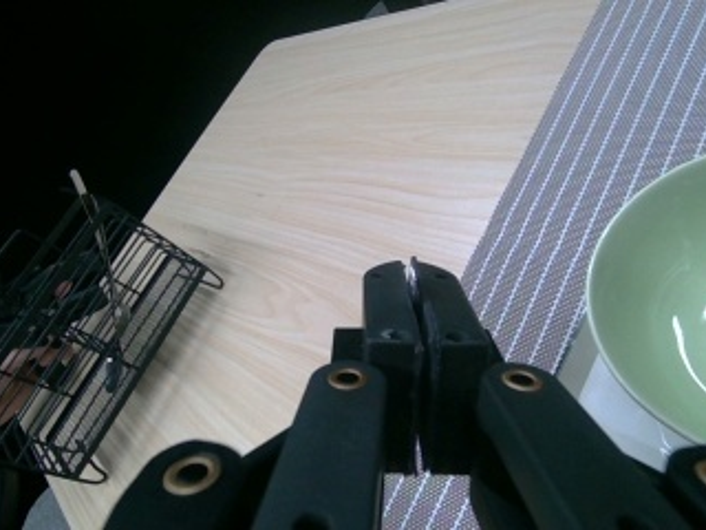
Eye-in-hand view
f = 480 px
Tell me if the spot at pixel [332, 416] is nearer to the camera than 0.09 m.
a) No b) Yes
b)
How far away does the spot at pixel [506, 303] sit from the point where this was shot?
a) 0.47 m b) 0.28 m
b)
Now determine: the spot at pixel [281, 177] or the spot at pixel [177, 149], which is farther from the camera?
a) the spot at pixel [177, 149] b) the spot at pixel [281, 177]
a)
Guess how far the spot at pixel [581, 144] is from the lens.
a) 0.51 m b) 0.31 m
b)
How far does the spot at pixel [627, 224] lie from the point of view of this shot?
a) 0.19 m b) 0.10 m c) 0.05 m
a)
